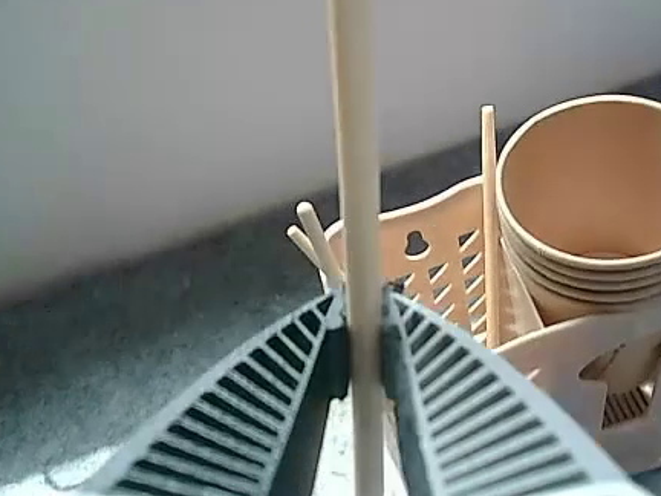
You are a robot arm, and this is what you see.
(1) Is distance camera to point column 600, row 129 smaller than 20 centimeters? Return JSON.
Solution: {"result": false}
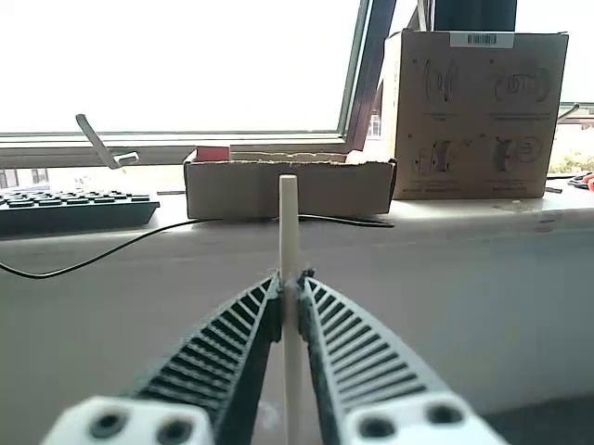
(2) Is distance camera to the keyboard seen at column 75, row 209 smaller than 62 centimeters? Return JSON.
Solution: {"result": true}
